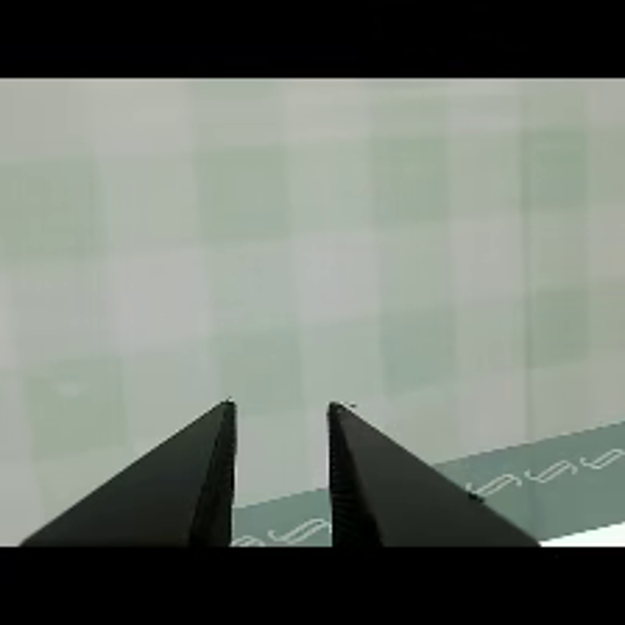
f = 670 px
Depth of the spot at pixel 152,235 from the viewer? 27.2 cm
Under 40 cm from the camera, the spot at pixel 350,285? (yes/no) Yes
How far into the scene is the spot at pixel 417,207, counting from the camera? 30.7 cm
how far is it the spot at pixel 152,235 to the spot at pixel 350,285 9.0 cm
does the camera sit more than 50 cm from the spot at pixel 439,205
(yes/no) No
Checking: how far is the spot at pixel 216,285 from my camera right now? 28.3 cm
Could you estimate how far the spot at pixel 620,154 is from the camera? 33.7 cm
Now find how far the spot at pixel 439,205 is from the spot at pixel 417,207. 1.2 cm
